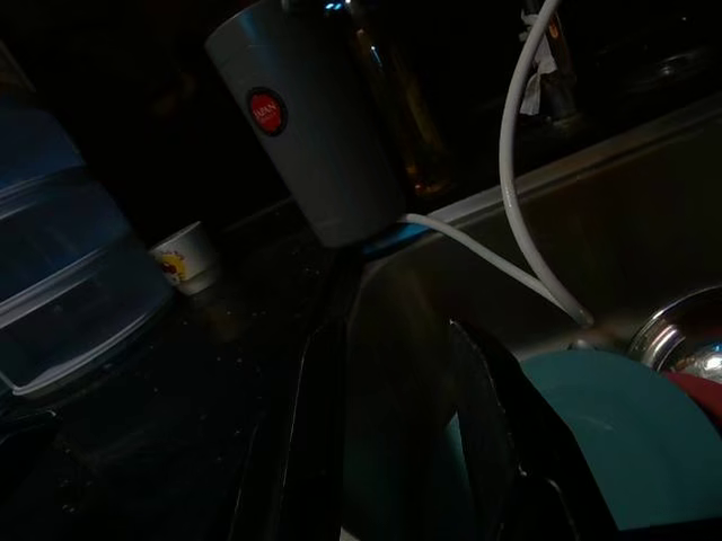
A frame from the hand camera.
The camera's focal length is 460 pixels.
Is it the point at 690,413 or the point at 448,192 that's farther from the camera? point at 448,192
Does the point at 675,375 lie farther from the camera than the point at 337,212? No
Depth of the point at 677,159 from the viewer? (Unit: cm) 44.0
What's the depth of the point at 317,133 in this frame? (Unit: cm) 46.1
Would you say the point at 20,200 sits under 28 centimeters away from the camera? No
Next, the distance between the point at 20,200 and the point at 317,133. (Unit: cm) 36.8
